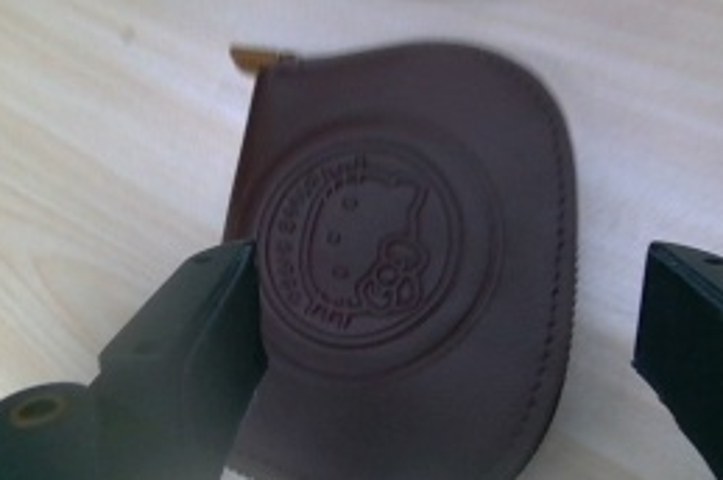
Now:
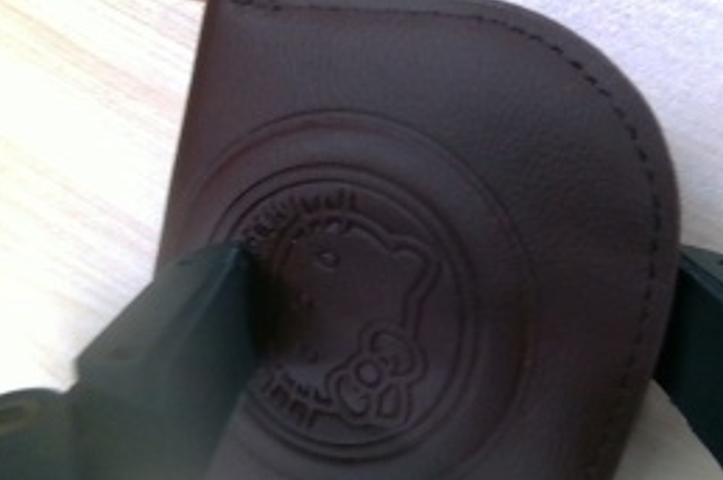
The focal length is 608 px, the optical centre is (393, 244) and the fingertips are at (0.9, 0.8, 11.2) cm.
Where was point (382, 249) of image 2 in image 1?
[388, 188]
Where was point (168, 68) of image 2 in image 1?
[232, 111]
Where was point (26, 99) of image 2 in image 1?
[118, 131]
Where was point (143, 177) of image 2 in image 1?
[203, 186]
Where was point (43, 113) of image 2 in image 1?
[130, 141]
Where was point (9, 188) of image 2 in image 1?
[85, 193]
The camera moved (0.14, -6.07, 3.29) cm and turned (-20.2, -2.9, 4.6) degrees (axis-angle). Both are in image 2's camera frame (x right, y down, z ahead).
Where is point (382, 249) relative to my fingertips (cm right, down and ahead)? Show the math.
Match in image 1: (388, 188)
Lens distortion: small
Corrected for the turn = (388, 188) rotated by (20.2, 2.9, -4.6) degrees = (406, -46)
Shift in y = -46 - 249 = -295 px
Pixels from centre = -46 - 244 = -290 px
Depth = (focal length · move down - pixels from centre · move ahead) / shift = (608 · (-6.07) - (-290) · 3.29) / (-295) = (-3690.56 - (-954.1)) / (-295) = -2736.46 / (-295) = 9.3 cm
Right of the camera = (x - centre x) · depth / focal length = (382 - 393) · 9.3 / 608 = -0.2 cm
Down from the camera = (y - centre y) · depth / focal length = (249 - 244) · 9.3 / 608 = 0.1 cm
Offset = (right, down, depth) - fingertips = (-0.2, 0.1, 9.3) - (0.9, 0.8, 11.2) = (-1.1, -0.7, -1.9) cm
Between the fingers? maybe
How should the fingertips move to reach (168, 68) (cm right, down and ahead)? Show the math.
Match in image 1: (232, 111)
Lens distortion: small
Corrected for the turn = (232, 111) rotated by (20.2, 2.9, -4.6) degrees = (222, -125)
Shift in y = -125 - 68 = -193 px
Pixels from centre = -125 - 244 = -369 px
Depth = (focal length · move down - pixels from centre · move ahead) / shift = (608 · (-6.07) - (-369) · 3.29) / (-193) = (-3690.56 - (-1214.01)) / (-193) = -2476.55 / (-193) = 12.8 cm
Right of the camera = (x - centre x) · depth / focal length = (168 - 393) · 12.8 / 608 = -4.7 cm
Down from the camera = (y - centre y) · depth / focal length = (68 - 244) · 12.8 / 608 = -3.7 cm
Offset = (right, down, depth) - fingertips = (-4.7, -3.7, 12.8) - (0.9, 0.8, 11.2) = (-5.6, -4.5, 1.6) cm
Between the fingers? no
